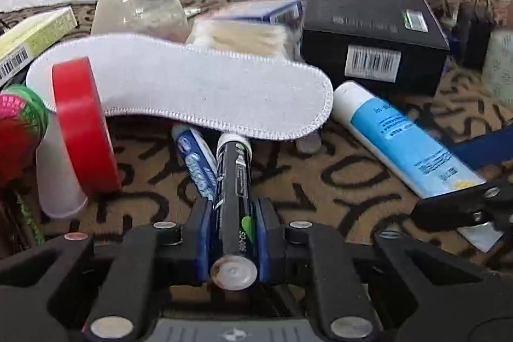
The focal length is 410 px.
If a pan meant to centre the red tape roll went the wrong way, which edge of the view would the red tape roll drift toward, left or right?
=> Left.
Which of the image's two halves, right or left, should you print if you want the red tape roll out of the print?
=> Right.
